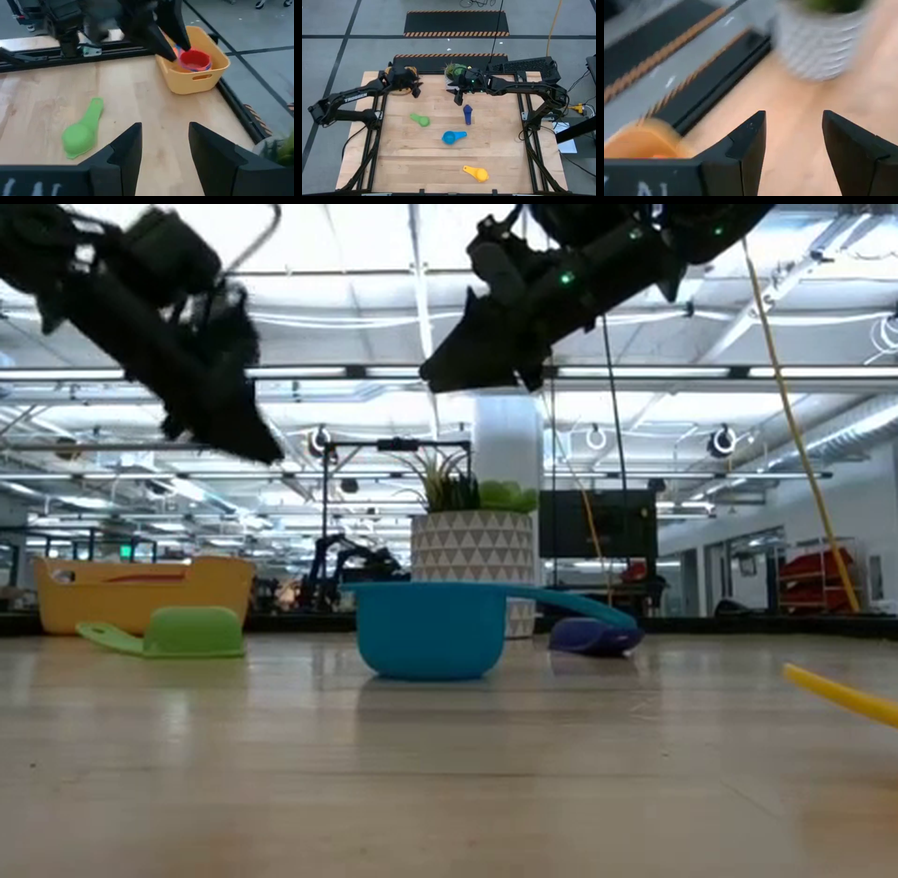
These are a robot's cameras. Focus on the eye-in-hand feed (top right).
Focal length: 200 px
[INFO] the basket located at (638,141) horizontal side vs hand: Left
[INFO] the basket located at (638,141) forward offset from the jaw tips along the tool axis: 7 cm
